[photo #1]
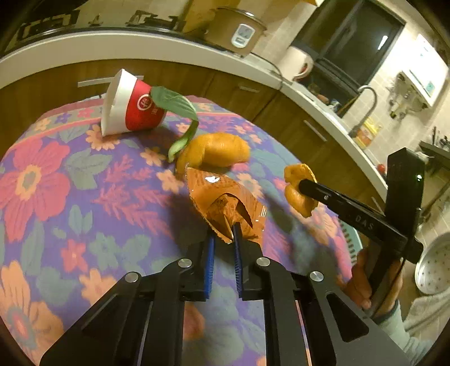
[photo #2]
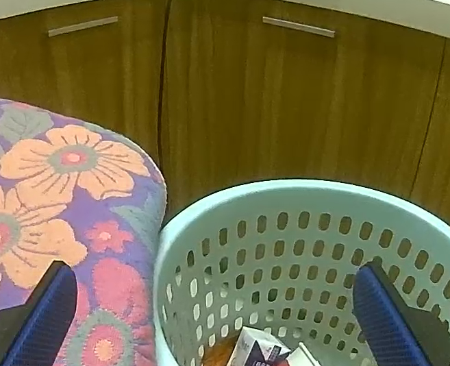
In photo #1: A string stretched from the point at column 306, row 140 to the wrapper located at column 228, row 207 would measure 0.781 m.
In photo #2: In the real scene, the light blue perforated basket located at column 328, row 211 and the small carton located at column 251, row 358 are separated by 0.158 m, point to point.
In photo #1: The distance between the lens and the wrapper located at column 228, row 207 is 0.123 m.
